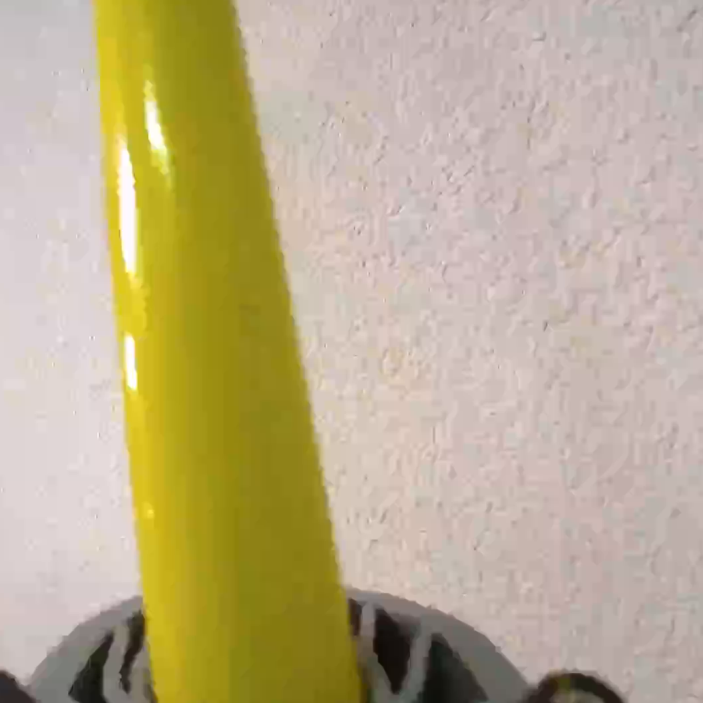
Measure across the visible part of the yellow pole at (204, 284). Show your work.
Real size ≈ 2.5 cm
Edges: (116, 301), (284, 270)
Apparent size = √((284 - 116)² + (301 - 270)²) = 171 px
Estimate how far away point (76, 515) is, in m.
0.393
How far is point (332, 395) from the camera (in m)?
0.250
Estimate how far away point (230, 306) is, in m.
0.089
